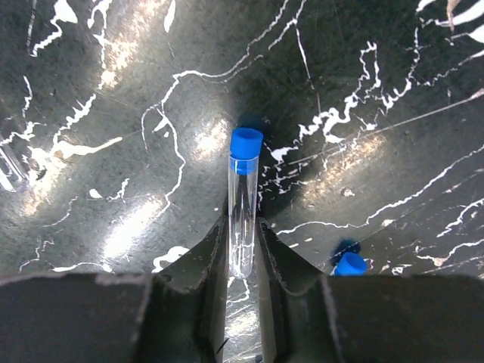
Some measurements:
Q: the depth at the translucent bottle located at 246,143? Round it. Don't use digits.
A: twelve centimetres
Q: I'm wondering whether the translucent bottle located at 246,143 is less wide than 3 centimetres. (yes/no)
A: yes
